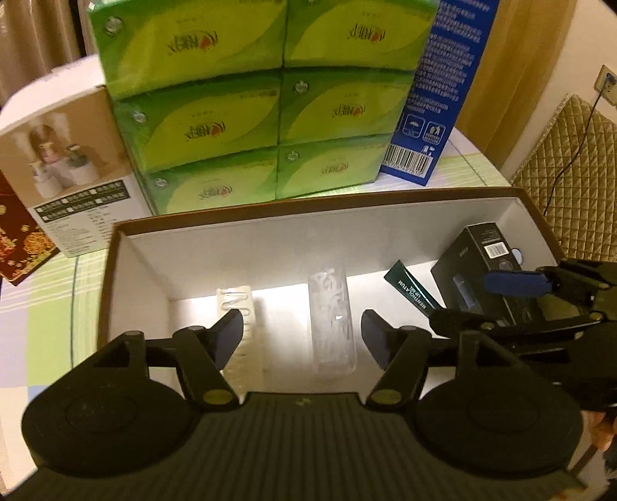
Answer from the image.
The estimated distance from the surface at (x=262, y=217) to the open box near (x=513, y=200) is 23.4 cm.
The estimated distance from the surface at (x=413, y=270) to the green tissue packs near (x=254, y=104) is 22.2 cm.
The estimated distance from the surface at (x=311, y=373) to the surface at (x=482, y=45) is 35.7 cm.
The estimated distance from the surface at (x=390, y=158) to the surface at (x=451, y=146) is 18.3 cm.
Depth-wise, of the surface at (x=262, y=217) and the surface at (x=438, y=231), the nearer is the surface at (x=262, y=217).
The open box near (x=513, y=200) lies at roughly 22.0 cm from the camera.
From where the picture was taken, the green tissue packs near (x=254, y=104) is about 21.1 cm away.
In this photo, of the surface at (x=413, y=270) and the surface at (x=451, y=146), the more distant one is the surface at (x=451, y=146).
